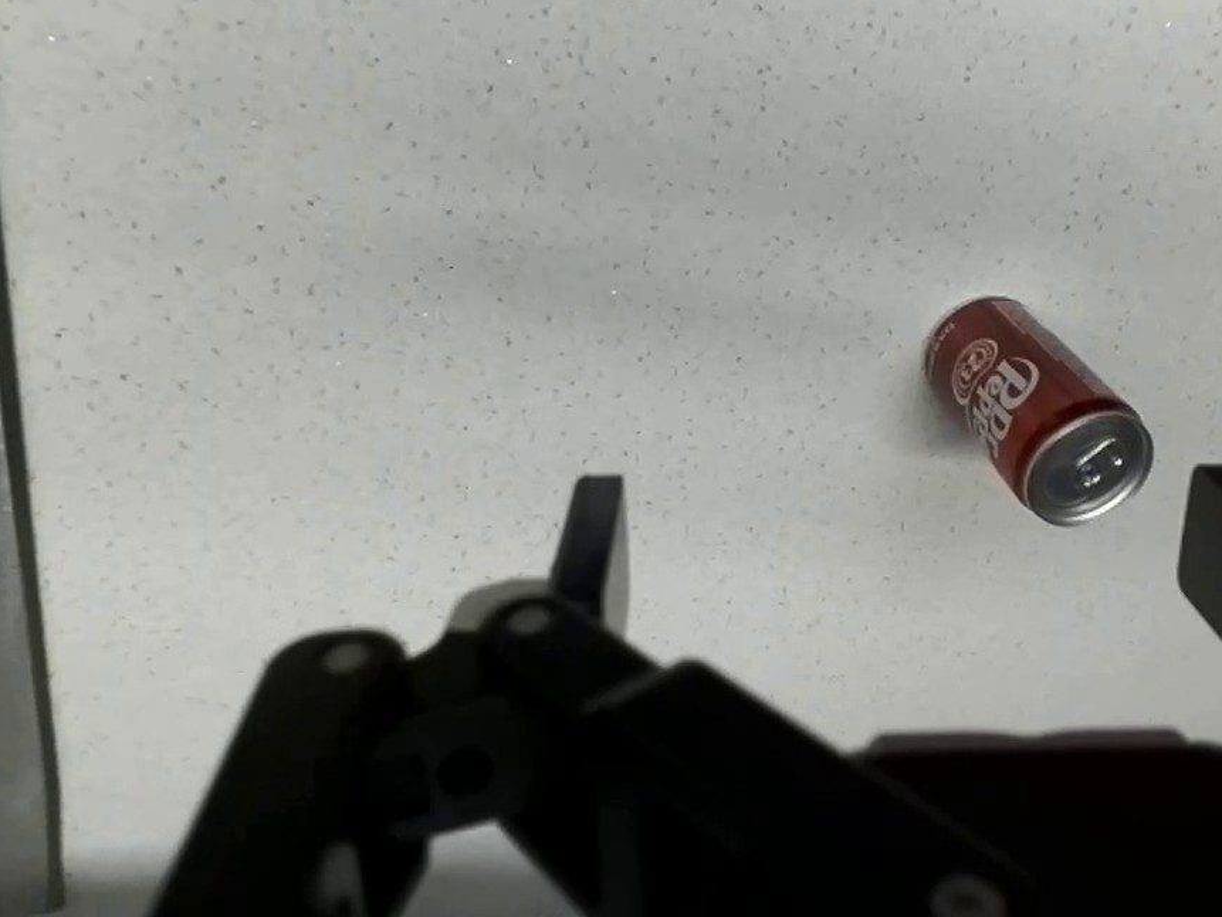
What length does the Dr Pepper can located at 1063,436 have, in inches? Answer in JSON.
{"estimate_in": 4.4}

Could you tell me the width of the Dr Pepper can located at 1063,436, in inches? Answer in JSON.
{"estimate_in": 2.1}

